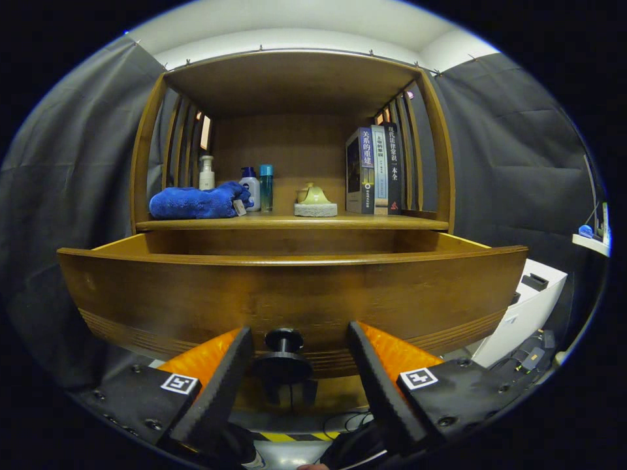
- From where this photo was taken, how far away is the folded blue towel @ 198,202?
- about 12.9 in
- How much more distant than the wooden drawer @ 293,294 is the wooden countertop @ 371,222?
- about 6.9 in
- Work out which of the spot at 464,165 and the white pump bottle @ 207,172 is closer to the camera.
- the white pump bottle @ 207,172
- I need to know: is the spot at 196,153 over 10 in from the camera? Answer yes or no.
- yes
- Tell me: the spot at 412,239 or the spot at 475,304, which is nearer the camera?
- the spot at 475,304
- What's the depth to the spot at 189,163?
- about 18.9 in
